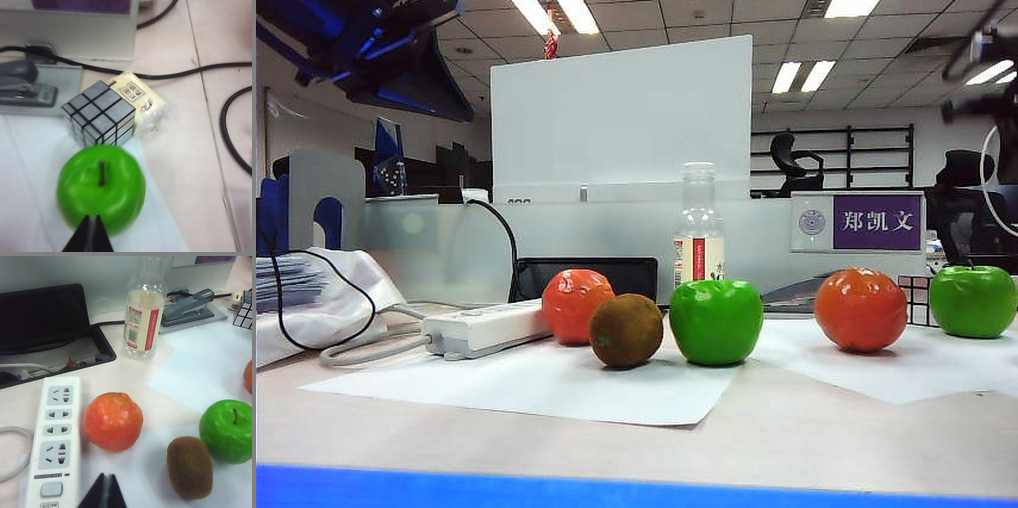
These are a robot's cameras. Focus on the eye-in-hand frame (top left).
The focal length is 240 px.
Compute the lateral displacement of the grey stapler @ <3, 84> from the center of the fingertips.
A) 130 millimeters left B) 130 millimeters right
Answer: A
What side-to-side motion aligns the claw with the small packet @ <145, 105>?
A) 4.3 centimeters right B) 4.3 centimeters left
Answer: A
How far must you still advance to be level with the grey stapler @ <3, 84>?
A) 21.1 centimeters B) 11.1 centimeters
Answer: A
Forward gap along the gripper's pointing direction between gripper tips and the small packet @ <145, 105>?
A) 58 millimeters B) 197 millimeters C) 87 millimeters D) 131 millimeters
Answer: B
